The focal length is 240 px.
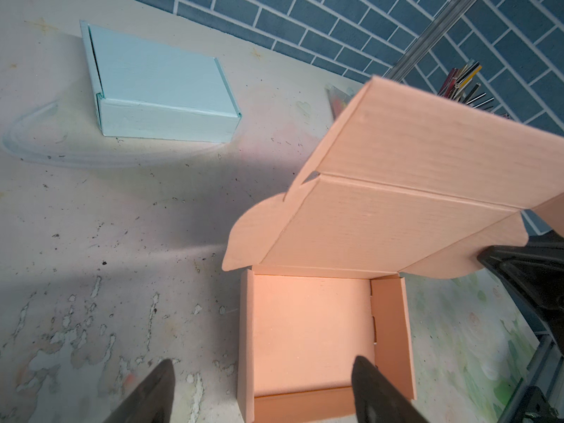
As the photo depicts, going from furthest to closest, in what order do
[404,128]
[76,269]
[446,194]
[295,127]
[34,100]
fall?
[295,127] > [34,100] > [76,269] > [446,194] > [404,128]

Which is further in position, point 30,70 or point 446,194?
point 30,70

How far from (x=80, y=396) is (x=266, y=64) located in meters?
0.540

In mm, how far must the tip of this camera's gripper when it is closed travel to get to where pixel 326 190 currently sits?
79

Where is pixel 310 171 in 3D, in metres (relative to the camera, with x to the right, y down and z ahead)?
(0.012, -0.016, 0.108)

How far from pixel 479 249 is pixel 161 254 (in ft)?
0.870

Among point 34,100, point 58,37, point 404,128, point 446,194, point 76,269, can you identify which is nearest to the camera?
point 404,128

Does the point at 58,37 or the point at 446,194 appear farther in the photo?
the point at 58,37

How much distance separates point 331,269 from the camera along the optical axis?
22.0 cm

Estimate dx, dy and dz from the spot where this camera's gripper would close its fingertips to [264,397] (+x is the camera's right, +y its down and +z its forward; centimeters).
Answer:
(-0.7, 9.7, 11.0)

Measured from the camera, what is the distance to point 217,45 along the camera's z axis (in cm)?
44.0

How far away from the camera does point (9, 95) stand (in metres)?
0.213

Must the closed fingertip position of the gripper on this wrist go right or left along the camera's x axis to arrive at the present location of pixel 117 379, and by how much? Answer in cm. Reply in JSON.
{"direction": "left", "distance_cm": 11.2}

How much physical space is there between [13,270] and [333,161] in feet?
0.763

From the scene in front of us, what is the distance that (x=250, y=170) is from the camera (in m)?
0.330

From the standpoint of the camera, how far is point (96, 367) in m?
0.153

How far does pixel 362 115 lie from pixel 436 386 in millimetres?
385

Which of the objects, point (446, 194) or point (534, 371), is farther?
point (534, 371)

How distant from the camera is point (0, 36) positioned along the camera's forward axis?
237 millimetres

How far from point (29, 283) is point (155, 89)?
202 mm

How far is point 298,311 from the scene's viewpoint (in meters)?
0.232

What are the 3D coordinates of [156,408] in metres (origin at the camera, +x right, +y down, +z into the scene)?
(-0.040, 0.058, 0.068)

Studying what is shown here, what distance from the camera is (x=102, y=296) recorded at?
0.575ft

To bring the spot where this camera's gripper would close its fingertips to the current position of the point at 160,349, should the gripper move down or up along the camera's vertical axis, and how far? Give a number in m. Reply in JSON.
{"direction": "down", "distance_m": 0.047}

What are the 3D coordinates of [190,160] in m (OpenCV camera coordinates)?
(-0.113, -0.057, 0.285)

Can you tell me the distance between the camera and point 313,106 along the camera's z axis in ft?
1.693

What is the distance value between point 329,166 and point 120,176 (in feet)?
0.729
